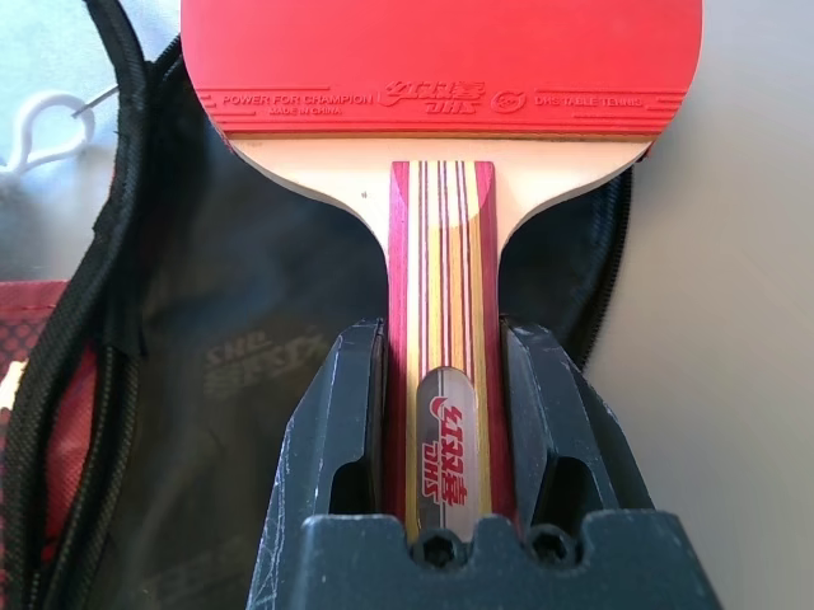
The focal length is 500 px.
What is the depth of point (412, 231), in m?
0.11
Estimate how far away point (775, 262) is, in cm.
15.0
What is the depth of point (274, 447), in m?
0.14
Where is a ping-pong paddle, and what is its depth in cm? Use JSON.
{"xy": [522, 102], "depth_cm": 12.4}
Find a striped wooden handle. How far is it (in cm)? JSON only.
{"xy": [448, 469], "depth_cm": 9.7}
